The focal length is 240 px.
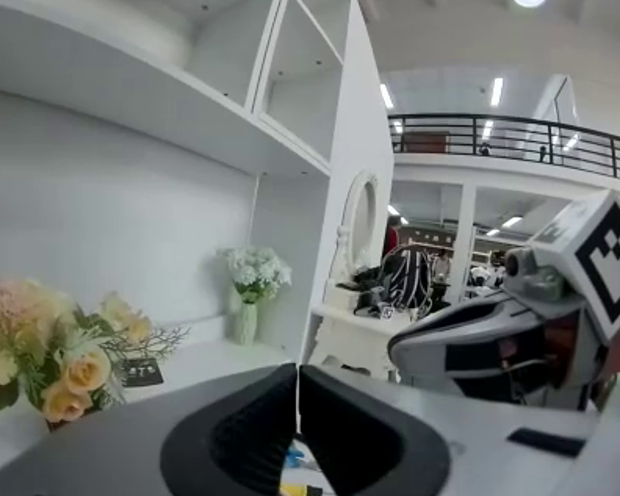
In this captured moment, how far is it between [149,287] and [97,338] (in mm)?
349

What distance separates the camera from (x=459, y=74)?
12.802 feet

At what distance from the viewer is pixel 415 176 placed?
3.852 metres

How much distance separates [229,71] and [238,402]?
1.525 ft

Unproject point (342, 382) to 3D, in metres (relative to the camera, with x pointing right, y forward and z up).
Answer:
(0.013, 0.087, -0.054)

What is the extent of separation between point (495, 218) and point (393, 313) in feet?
15.337

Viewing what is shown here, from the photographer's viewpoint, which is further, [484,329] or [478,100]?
[478,100]

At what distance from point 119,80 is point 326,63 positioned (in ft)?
1.756

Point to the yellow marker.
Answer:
(301,490)

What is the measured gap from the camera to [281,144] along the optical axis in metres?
0.413

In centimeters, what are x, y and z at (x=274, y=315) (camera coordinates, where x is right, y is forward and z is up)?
(-9.9, 64.6, -19.1)

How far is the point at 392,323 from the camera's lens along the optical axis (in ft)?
3.655

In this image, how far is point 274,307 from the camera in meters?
0.647

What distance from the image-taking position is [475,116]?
11.634 feet

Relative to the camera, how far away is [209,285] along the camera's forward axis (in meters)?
0.610

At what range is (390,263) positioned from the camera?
1.404 m

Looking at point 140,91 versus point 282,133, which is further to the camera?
point 282,133

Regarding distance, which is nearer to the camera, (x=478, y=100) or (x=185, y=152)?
(x=185, y=152)
